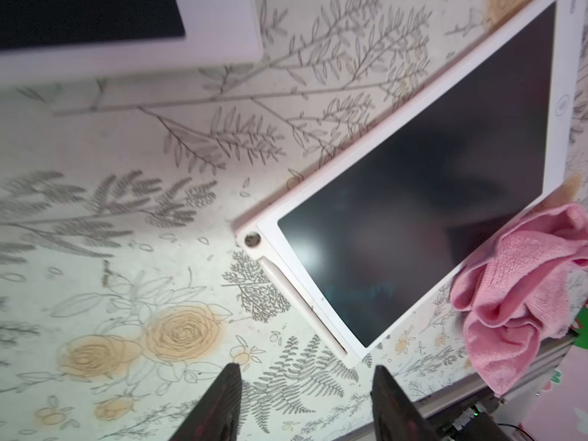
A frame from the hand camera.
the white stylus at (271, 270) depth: 0.147 m
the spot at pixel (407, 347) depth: 0.235 m
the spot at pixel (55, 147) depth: 0.099 m
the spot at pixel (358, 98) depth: 0.127 m
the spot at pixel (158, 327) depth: 0.139 m
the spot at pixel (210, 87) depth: 0.106 m
